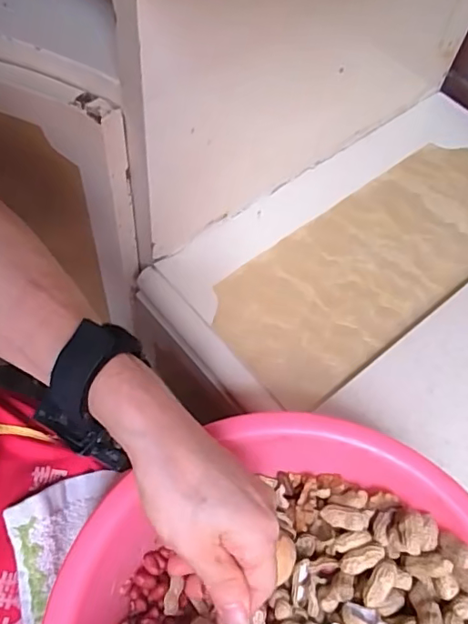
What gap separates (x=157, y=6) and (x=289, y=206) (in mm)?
298

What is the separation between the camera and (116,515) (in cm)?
31.5

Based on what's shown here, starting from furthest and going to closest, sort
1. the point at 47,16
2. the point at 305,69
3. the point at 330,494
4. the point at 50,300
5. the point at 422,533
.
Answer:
the point at 305,69, the point at 47,16, the point at 330,494, the point at 422,533, the point at 50,300

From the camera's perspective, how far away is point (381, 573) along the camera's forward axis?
314 mm

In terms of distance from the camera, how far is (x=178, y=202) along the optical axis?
1.572ft

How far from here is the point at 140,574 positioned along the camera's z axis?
329 millimetres

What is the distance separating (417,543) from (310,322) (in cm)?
22.1

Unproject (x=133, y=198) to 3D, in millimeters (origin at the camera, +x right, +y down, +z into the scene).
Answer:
(-86, -96, 462)

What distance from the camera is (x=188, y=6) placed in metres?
0.324

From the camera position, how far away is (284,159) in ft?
1.797

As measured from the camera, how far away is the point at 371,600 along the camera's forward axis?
0.309 meters

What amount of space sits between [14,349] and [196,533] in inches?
5.46

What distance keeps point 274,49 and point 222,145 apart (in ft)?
0.278

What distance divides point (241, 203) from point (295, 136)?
0.079 meters

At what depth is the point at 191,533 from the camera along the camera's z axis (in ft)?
0.838

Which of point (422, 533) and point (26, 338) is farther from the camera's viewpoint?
point (422, 533)

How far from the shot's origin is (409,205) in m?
0.582

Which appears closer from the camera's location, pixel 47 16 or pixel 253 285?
pixel 47 16

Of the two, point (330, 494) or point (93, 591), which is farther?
point (330, 494)

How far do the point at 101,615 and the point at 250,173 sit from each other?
0.390 meters

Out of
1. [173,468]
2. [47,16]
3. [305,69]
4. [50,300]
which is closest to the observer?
[173,468]

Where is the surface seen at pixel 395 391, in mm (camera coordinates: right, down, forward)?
(131, 66, 449)

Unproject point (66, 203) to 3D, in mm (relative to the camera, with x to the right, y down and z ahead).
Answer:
(-145, -94, 468)
